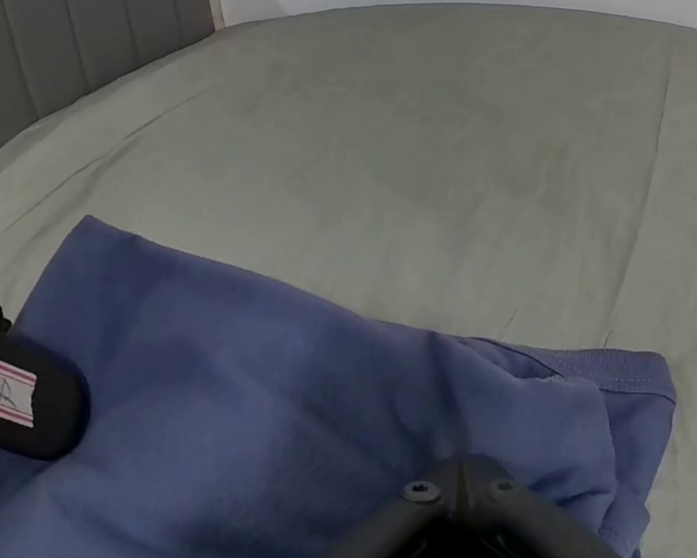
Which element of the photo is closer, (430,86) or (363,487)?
(363,487)

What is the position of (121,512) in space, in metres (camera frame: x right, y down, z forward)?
(-0.078, 0.072, 0.117)

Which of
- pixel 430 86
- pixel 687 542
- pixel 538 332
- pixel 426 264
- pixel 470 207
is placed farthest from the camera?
pixel 430 86

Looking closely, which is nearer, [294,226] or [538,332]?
[538,332]

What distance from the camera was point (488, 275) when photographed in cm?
17.6

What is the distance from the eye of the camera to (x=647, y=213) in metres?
0.185

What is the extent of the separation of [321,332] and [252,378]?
0.089 ft

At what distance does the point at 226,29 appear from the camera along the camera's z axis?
3.658ft

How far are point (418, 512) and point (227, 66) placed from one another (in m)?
0.677

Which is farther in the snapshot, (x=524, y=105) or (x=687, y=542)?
(x=524, y=105)

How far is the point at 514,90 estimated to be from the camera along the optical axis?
1.110 feet

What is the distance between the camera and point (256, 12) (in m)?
1.113

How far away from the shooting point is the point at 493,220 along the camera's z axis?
0.203 meters

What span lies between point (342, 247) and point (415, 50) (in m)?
0.394

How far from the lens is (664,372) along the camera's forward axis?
11.1cm

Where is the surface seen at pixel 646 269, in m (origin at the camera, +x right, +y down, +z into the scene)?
(0.131, -0.004, 0.159)

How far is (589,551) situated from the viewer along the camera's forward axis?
0.177 feet

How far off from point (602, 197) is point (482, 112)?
0.139 meters

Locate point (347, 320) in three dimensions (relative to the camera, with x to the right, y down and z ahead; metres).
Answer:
(0.000, 0.013, 0.141)

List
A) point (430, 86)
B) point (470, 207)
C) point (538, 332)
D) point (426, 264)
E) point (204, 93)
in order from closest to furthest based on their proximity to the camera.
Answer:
point (538, 332), point (426, 264), point (470, 207), point (430, 86), point (204, 93)

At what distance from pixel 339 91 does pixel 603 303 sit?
33.0cm

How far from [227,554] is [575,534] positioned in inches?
3.96

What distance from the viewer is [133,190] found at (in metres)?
0.317
